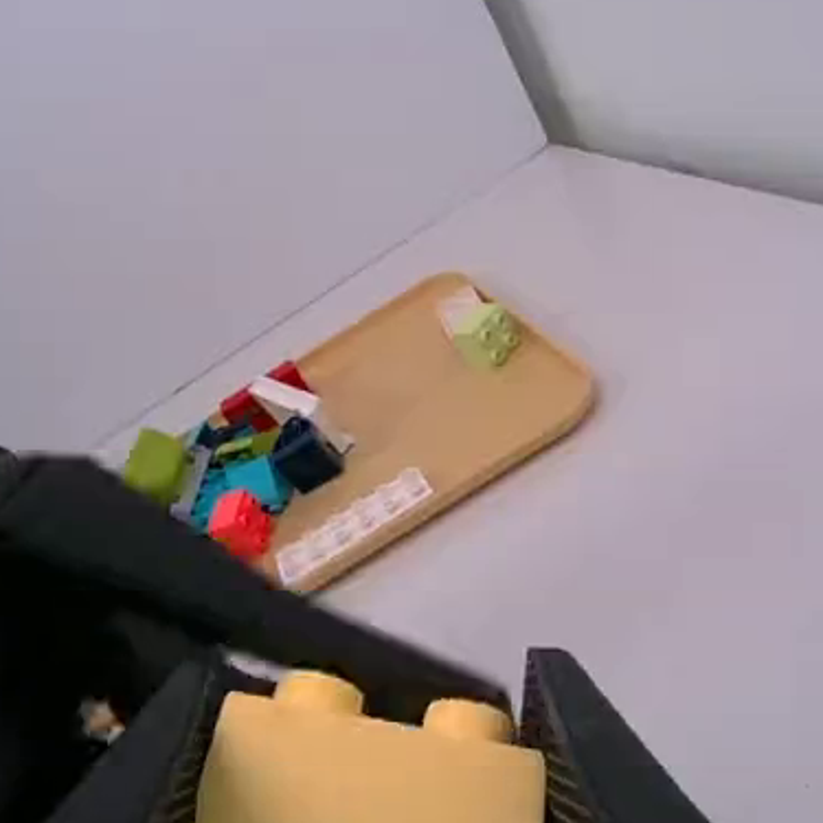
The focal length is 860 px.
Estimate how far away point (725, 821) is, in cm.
27.0
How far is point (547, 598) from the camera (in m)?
0.383
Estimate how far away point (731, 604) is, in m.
0.332
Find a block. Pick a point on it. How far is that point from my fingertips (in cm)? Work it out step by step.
Where the fingertips would meet: at (379, 705), depth: about 9.5 cm
Block: at (154, 468), depth: about 56.8 cm
Forward = object depth - fingertip depth = 56.8 - 9.5 = 47.3 cm
Right of the fingertips: about -14.5 cm
Down from the fingertips: about 1.7 cm
Distance = sqrt(forward^2 + right^2 + down^2) = sqrt(47.3^2 + (-14.5)^2 + 1.7^2) = 49.5 cm
